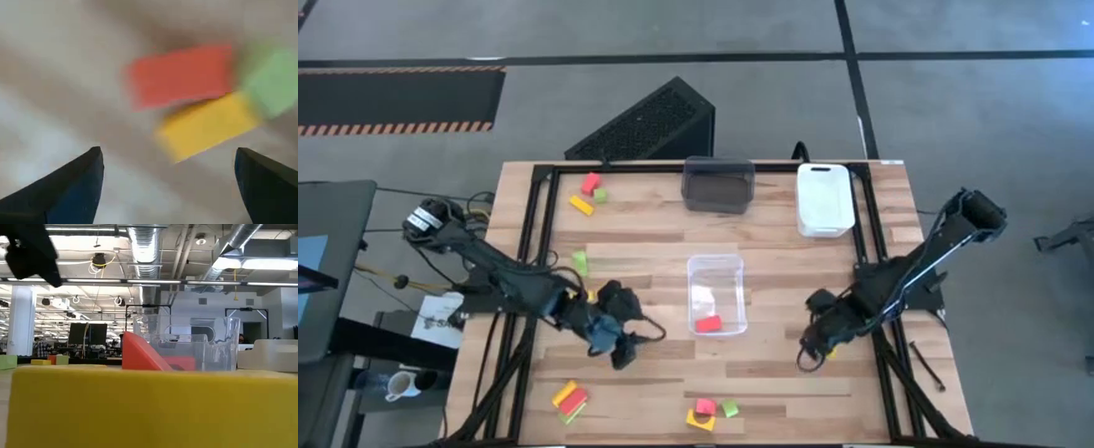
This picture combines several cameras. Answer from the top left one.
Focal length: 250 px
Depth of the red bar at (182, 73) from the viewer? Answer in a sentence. I'd say 5.8 in.
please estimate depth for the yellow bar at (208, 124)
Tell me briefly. Looks like 6.3 in.
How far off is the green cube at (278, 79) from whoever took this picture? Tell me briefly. Estimated at 6.3 in.
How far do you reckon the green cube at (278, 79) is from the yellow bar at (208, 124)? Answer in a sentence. The distance is about 2.1 in.
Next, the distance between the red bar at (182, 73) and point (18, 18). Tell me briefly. 4.2 in
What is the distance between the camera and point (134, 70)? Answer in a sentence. Its depth is about 5.8 in.
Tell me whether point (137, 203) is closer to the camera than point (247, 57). no
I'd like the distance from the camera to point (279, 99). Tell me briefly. About 6.5 in from the camera.
